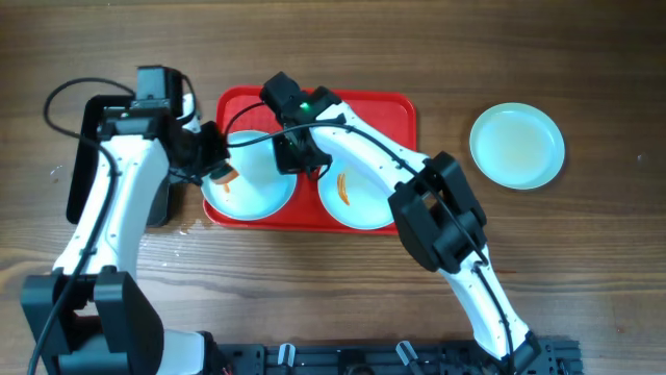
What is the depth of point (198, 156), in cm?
69.7
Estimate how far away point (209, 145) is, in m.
0.727
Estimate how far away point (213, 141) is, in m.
0.726
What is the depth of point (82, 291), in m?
0.441
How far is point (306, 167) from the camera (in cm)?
83.6
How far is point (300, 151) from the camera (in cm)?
78.7
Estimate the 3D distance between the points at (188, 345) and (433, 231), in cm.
36.2
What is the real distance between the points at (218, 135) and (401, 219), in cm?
33.2
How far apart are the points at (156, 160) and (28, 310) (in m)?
0.198
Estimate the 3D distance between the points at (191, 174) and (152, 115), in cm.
18.5
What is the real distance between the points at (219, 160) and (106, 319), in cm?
34.6
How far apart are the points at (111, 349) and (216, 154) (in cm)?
35.6
